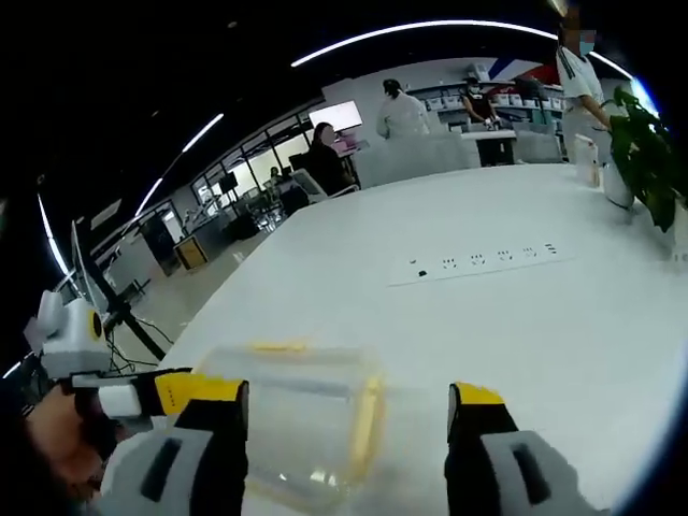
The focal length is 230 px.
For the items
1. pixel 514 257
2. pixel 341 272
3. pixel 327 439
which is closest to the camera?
pixel 327 439

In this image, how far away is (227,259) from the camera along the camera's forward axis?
3.680 meters

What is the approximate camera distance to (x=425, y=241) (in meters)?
0.365

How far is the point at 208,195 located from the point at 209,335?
6.133 m

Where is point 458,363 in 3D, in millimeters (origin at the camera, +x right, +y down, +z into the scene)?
(101, 79, 172)

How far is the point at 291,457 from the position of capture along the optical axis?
14.6 cm

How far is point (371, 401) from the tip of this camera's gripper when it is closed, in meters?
0.074

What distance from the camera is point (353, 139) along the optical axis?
2578mm

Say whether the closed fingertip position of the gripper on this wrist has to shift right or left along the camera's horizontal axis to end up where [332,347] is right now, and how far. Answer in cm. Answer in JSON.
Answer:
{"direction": "left", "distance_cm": 2.5}

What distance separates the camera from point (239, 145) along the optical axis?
4.583m

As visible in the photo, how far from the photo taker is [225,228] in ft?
14.767

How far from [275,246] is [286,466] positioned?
0.578 meters

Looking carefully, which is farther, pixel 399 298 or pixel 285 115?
pixel 285 115

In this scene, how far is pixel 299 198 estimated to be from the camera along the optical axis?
3.794m

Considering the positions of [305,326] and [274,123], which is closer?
[305,326]

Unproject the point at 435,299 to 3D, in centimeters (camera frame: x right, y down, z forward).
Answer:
(10.6, 2.8, 24.9)

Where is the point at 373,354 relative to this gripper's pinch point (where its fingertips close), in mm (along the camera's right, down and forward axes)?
(18, 25, 91)

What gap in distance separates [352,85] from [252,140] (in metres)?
2.764

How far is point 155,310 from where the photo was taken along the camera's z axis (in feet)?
10.222

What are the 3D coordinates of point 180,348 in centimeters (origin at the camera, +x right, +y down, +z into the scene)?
(-34.0, 15.1, 35.8)

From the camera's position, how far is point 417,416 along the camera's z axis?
0.486ft

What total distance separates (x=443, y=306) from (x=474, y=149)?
8.376 ft

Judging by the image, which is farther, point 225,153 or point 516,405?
point 225,153

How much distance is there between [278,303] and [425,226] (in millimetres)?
304

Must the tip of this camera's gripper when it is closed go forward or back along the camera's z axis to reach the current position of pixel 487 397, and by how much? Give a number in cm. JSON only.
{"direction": "back", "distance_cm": 5.4}

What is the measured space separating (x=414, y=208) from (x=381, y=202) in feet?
0.482

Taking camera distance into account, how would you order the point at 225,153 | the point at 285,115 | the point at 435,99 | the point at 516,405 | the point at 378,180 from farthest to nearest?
the point at 225,153
the point at 285,115
the point at 435,99
the point at 378,180
the point at 516,405
